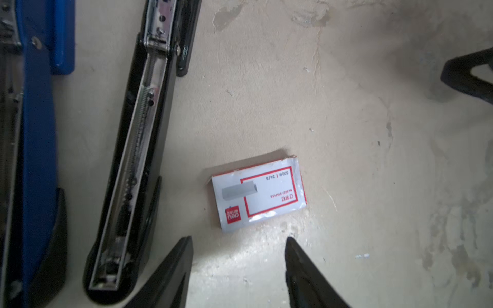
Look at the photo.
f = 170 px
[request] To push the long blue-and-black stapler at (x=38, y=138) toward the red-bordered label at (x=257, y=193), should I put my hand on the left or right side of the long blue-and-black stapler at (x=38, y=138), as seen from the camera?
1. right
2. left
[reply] 2
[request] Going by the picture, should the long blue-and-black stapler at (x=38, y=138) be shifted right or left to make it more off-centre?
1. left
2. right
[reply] 1
